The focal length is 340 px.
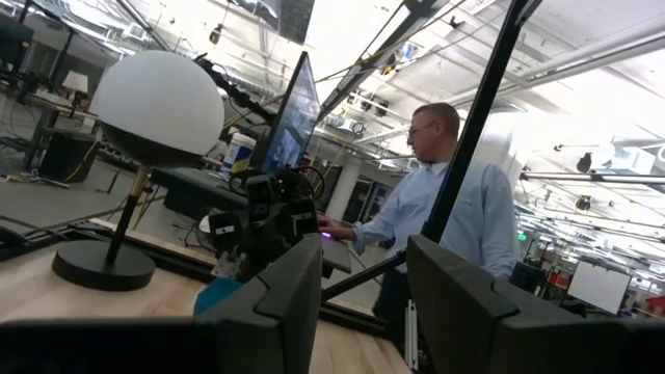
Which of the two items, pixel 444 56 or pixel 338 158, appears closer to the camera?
pixel 444 56

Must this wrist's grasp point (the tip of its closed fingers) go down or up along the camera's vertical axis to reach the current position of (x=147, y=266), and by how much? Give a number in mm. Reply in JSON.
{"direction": "down", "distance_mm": 114}

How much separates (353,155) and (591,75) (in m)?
3.006

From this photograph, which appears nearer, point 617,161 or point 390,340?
point 390,340

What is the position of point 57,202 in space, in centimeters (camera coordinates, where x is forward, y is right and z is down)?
(267.3, -223.2, 9.8)

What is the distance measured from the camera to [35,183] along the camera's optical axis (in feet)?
9.401

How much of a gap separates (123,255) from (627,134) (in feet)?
15.286

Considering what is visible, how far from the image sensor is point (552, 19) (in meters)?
2.560

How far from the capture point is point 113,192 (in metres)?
3.415

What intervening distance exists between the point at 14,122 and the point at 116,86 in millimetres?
3933

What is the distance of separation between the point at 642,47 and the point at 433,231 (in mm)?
2658

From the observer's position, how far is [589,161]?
3.982m

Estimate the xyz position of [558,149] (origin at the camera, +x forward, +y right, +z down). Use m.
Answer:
(4.323, 2.890, -0.529)

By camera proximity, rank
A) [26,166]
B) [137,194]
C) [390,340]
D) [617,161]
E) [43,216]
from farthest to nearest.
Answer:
[617,161] → [26,166] → [43,216] → [390,340] → [137,194]

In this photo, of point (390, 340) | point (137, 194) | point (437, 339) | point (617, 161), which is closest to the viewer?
point (437, 339)

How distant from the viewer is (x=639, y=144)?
362.5 centimetres

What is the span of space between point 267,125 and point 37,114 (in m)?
3.358

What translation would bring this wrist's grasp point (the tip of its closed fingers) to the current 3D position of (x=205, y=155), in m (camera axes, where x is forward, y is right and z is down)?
(0.471, -0.235, -0.079)

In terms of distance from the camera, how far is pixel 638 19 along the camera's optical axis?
2.258 metres

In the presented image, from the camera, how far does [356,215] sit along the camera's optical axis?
497.5 cm

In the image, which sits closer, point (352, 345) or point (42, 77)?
point (352, 345)

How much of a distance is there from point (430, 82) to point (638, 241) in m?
3.498

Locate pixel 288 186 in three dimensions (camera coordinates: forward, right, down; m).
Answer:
(0.570, -0.080, -0.006)

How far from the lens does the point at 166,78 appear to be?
538mm

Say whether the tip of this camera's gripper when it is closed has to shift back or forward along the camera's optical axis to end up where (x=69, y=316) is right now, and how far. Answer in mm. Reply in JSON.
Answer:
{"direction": "forward", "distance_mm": 302}

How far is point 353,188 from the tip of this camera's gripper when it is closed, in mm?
4962

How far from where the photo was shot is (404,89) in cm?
469.8
